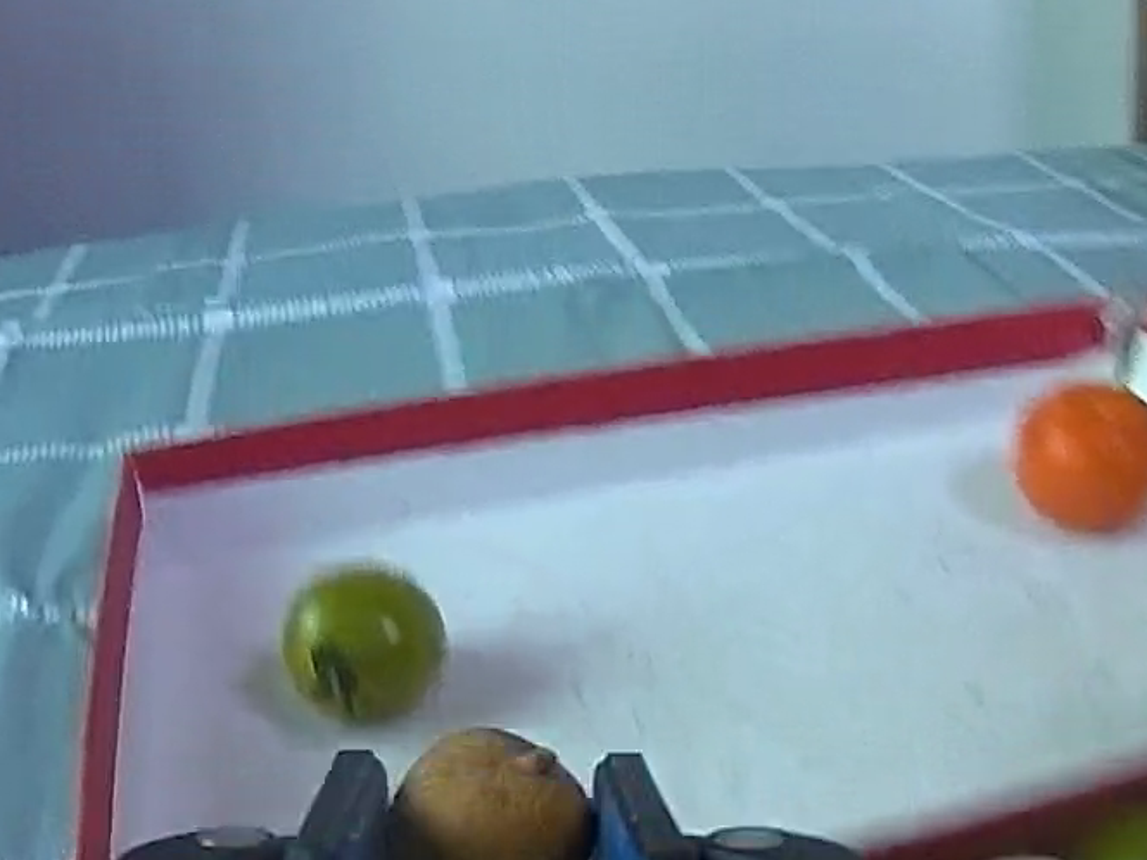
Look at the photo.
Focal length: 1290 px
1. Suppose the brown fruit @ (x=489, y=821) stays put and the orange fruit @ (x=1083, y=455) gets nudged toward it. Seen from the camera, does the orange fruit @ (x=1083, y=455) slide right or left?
Left.
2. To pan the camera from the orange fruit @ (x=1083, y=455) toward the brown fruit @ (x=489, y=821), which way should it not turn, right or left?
Right.
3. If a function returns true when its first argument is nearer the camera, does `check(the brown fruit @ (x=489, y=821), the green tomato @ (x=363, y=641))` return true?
Yes.
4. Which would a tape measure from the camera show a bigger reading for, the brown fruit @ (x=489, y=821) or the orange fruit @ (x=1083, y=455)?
The orange fruit.
